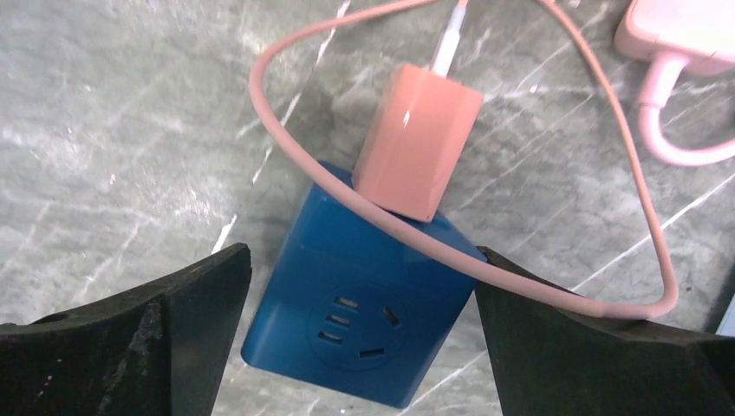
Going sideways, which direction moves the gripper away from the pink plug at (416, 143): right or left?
Left
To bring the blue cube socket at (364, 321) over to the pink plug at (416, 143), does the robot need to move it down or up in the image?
Up
